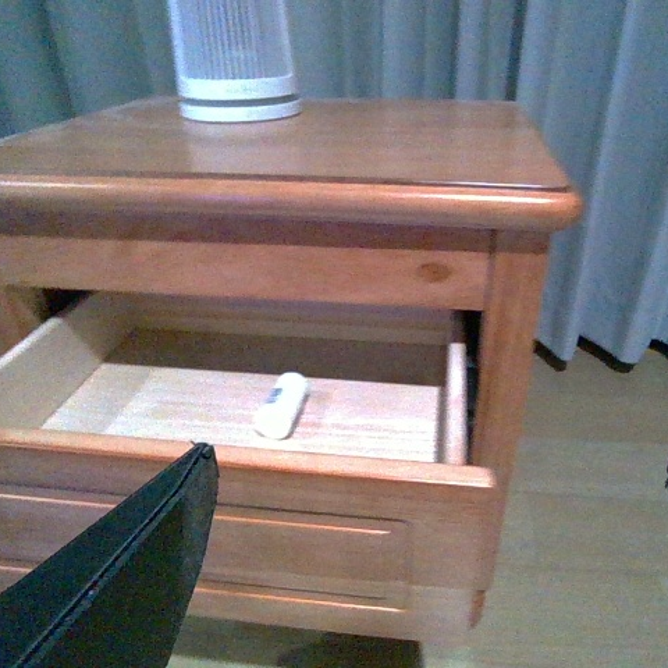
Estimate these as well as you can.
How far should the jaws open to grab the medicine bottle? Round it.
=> 3 cm
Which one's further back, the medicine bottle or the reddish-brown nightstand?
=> the medicine bottle
